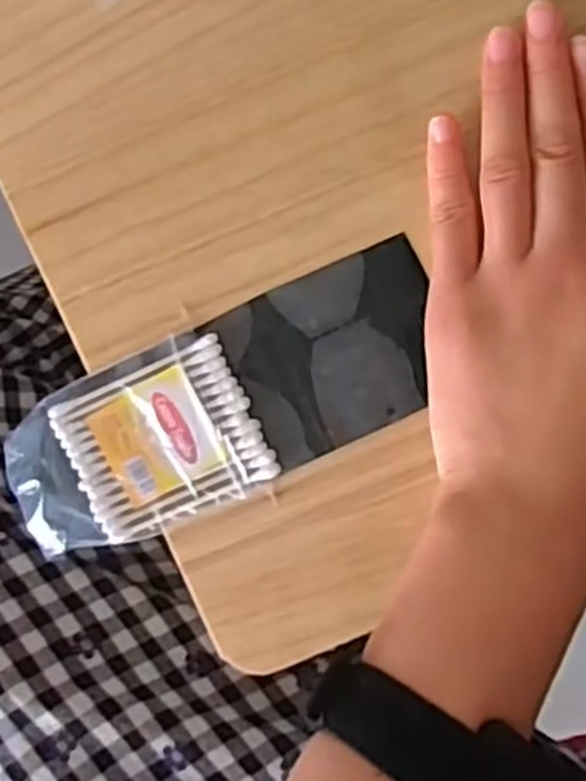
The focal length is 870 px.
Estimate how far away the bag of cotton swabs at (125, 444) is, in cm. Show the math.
Opposite edges: (16, 502), (248, 398)
Real size ~ 9.5 cm
Size in the image = sqrt((248 - 16)**2 + (502 - 398)**2) = 254 px
Depth = focal length * real size / size in the image = 870 * 9.5 / 254 = 32.5 cm
